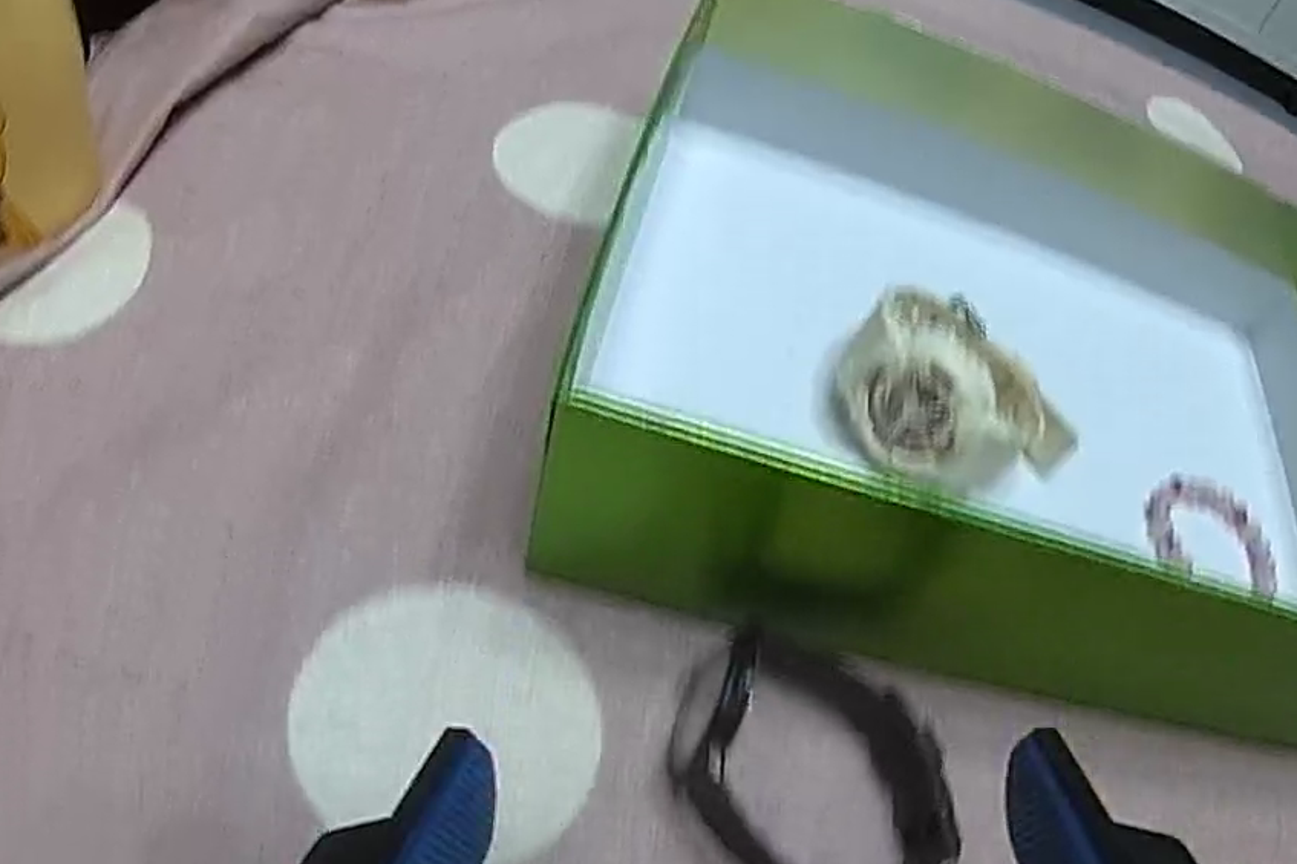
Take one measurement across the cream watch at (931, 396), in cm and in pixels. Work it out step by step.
Real size ≈ 6.0 cm
Opposite edges: (862, 321), (1002, 472)
Size in the image = √((1002 - 862)² + (472 - 321)²) = 206 px
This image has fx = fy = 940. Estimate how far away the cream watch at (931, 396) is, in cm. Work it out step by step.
Distance = focal length × real size / size in the image = 940 × 6.0 / 206 = 27.4 cm
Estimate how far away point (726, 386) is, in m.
0.28
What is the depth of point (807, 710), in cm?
23.0
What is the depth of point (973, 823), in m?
0.23
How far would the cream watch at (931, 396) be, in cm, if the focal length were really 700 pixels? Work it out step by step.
Distance = focal length × real size / size in the image = 700 × 6.0 / 206 = 20.4 cm
